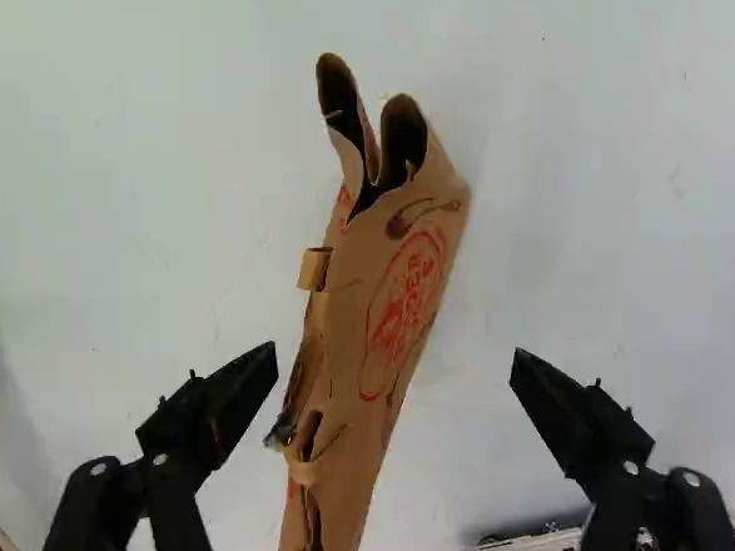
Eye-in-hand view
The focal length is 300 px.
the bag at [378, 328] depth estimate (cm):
26
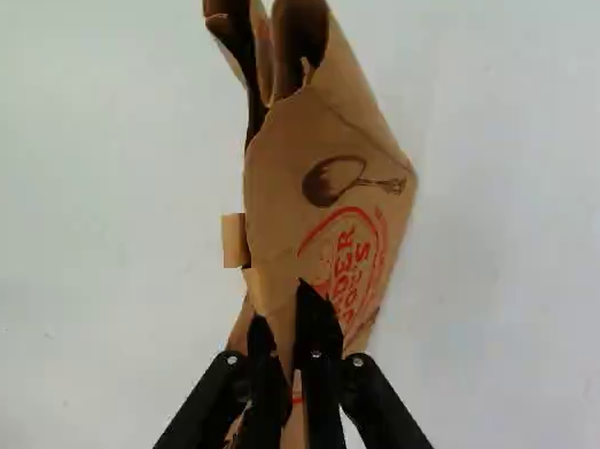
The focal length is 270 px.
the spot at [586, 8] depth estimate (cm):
39
